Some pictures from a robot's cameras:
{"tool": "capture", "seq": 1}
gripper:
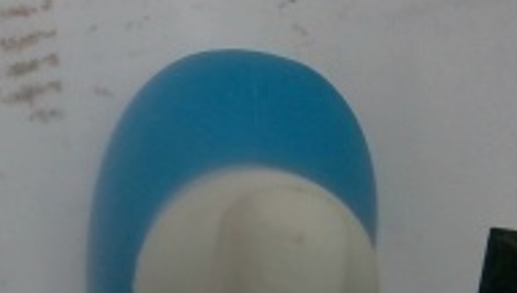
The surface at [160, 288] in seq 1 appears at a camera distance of 74mm.
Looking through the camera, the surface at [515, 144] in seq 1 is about 288mm away.
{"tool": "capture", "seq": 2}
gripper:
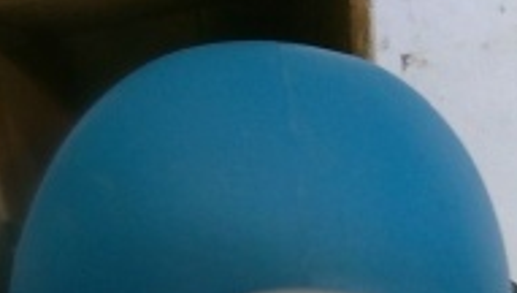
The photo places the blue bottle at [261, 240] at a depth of 77mm.
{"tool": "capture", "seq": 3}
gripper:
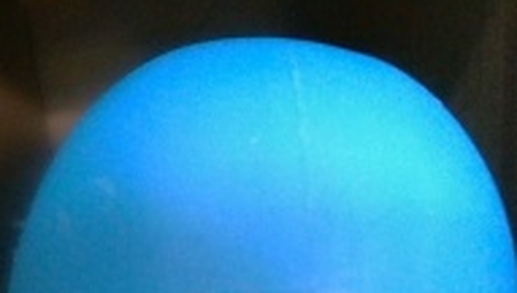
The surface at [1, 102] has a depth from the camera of 154mm.
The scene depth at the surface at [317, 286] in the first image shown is 70mm.
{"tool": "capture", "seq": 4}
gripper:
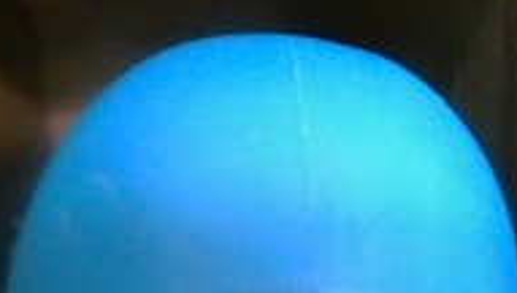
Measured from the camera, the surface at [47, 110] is 202mm away.
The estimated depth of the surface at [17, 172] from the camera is 158mm.
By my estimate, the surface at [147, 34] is 206mm from the camera.
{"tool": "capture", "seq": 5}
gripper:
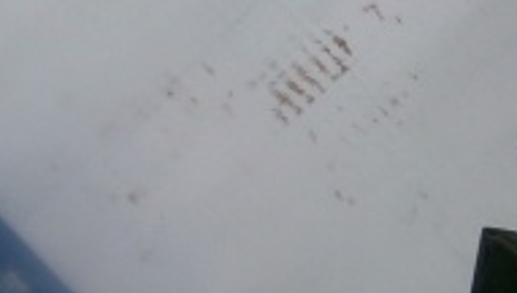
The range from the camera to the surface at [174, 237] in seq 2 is 76mm.
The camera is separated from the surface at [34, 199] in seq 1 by 251mm.
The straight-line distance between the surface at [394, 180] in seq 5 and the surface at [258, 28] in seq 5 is 142mm.
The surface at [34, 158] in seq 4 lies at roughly 178mm from the camera.
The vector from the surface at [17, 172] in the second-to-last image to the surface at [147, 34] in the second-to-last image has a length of 73mm.
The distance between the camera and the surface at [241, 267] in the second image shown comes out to 75mm.
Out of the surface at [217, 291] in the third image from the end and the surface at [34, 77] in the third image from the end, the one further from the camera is the surface at [34, 77] in the third image from the end.
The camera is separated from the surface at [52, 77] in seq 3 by 201mm.
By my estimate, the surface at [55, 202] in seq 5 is 386mm from the camera.
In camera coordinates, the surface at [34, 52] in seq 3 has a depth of 195mm.
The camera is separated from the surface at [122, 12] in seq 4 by 204mm.
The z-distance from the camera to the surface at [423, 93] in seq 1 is 280mm.
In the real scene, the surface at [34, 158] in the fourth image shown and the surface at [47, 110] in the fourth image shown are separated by 30mm, point to point.
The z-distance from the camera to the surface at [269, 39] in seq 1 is 268mm.
